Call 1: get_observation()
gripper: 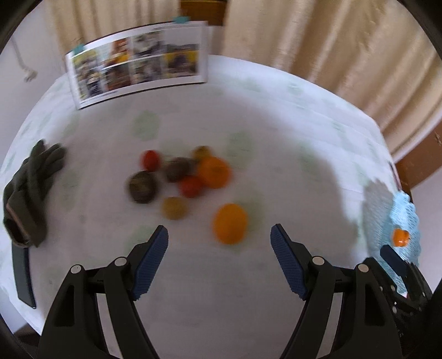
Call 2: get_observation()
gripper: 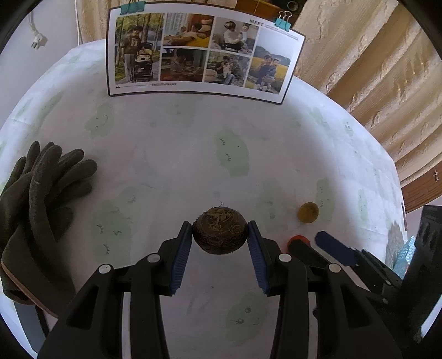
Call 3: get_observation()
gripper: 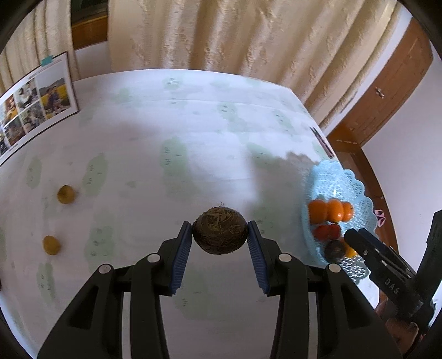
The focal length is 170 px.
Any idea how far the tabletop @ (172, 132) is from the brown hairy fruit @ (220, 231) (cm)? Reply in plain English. My estimate is 21.2 centimetres.
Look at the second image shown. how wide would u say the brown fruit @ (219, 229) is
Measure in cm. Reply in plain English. Close to 3.7 centimetres.
